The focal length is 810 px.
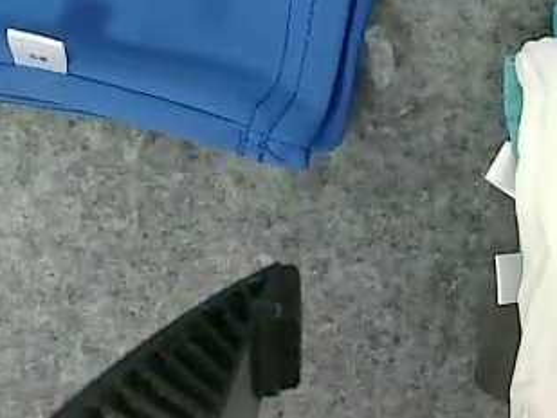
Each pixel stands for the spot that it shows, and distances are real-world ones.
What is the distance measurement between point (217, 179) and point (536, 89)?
10.2cm

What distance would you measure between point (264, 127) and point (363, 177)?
36mm

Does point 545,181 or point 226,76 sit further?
point 226,76

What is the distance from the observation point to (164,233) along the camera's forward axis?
25.4 centimetres

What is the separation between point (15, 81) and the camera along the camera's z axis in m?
0.234

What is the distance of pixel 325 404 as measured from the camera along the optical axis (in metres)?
0.271

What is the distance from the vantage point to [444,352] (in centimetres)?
26.3

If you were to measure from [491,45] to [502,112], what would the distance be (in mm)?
20

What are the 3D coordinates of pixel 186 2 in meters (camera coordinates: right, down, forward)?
(-0.026, -0.058, 0.229)

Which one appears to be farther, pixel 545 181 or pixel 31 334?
pixel 31 334

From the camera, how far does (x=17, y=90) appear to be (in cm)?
23.5

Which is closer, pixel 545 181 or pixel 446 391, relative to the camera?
pixel 545 181

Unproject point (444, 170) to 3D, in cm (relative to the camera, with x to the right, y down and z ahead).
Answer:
(5.1, -1.2, 24.5)

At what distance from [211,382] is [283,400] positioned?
0.169 meters

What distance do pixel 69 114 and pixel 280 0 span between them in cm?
7.1

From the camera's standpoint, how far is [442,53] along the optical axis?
0.234 m

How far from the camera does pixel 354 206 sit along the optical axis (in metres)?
0.249

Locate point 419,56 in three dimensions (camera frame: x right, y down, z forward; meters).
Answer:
(0.041, -0.045, 0.234)

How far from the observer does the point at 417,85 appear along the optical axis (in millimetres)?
237

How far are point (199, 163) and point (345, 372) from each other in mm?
83

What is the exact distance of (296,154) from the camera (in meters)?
0.234
